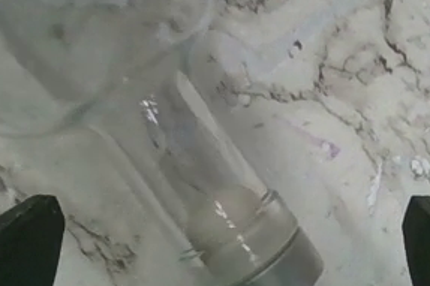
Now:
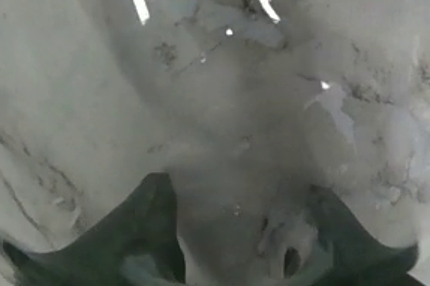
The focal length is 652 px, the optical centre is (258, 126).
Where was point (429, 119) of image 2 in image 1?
[233, 31]
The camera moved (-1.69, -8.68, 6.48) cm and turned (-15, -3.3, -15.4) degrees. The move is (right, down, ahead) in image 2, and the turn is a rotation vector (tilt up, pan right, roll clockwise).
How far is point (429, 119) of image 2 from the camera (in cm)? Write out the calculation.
In image 1: (233, 31)
Lens distortion: small
With the camera's turn undone = (233, 31) rotated by (15, 3.3, 15.4) degrees = (322, -151)
Disparity in y = -151 - 119 = -270 px
Pixels from centre = -151 - 126 = -277 px
Depth = (focal length · move down - pixels from centre · move ahead) / disparity = (652 · (-8.68) - (-277) · 6.48) / (-270) = (-5659.36 - (-1794.96)) / (-270) = -3864.4 / (-270) = 14.3 cm
